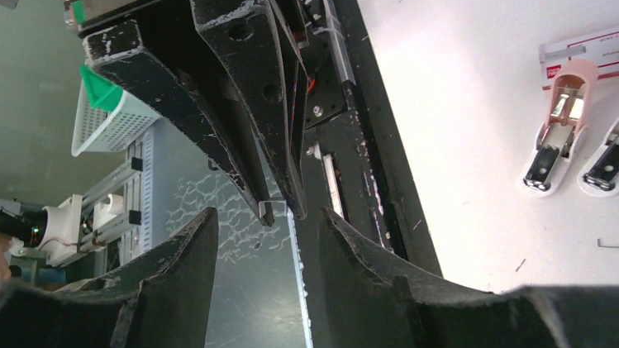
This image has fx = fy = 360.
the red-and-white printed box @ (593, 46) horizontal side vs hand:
Right.
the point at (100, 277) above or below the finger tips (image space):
Below.
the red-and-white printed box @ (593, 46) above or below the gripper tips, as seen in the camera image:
Above.
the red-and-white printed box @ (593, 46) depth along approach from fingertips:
0.17 meters.
